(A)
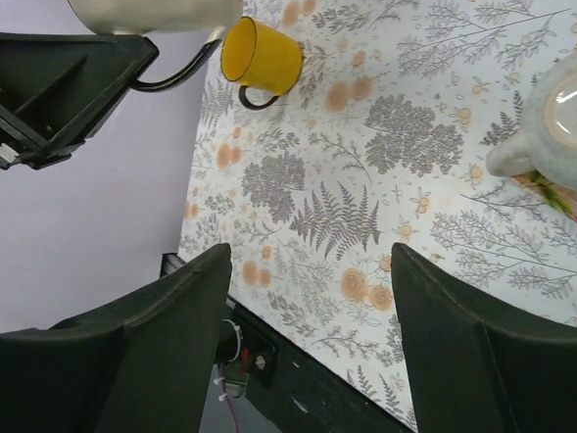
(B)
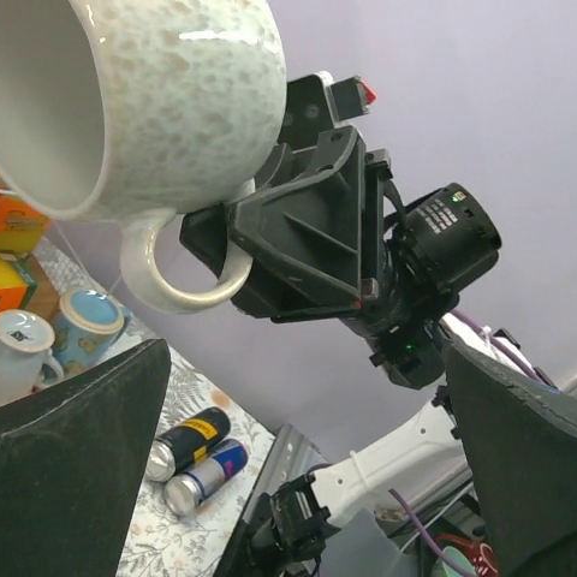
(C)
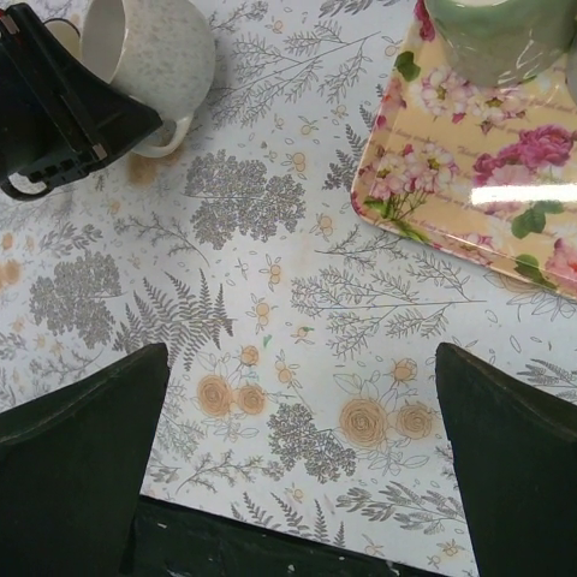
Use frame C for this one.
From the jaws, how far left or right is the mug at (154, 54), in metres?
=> 0.110 to the left
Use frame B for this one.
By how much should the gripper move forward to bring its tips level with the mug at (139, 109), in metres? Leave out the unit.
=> 0.029
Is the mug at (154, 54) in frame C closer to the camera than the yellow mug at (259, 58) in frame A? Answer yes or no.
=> yes
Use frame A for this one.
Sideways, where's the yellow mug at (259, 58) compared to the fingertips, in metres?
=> 0.070 to the left
